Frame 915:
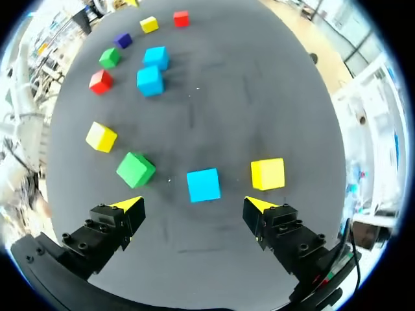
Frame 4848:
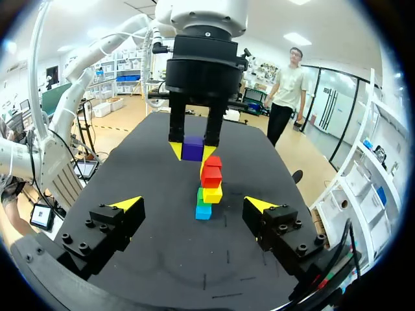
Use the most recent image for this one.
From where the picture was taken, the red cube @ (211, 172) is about 243mm away.
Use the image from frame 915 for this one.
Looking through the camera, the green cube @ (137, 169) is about 135mm away.
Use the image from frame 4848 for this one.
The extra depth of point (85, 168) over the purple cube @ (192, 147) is 565mm.
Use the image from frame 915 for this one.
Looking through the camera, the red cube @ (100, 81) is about 160mm away.
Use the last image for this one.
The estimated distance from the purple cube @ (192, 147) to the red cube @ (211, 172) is 64mm.
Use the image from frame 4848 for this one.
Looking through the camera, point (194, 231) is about 252mm away.
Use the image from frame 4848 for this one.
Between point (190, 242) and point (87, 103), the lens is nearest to point (190, 242).
